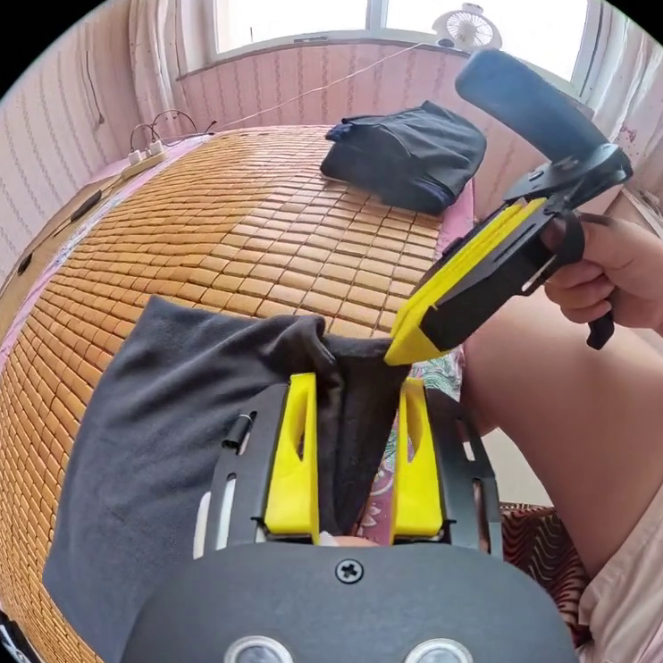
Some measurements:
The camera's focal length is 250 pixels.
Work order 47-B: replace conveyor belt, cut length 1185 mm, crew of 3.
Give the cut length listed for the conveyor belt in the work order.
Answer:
1185 mm
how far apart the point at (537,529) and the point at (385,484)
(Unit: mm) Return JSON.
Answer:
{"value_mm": 309}
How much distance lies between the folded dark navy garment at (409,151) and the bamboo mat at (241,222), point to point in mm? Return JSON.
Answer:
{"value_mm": 339}
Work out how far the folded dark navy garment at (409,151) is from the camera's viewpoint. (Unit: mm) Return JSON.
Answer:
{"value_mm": 399}
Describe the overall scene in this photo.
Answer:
A person is handling dark fabric on a bed covered with a tan mat made of small tiles, using black grippers with yellow fingers. Another dark bundle of cloth lies farther back on the mat. Behind the bed are a pink patterned wall, a bright window and a small white fan.
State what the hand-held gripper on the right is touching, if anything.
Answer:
Its yellow tip is touching the edge of the dark cloth.
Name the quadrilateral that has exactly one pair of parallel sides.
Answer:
A trapezoid (trapezium in British English)
